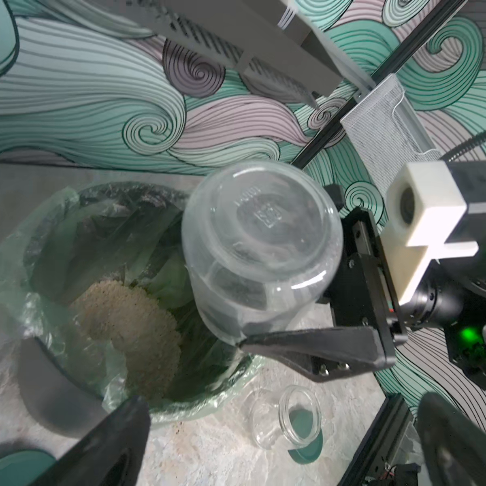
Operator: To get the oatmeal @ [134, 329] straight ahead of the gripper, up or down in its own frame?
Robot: down
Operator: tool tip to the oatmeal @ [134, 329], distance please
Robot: 13.8 inches
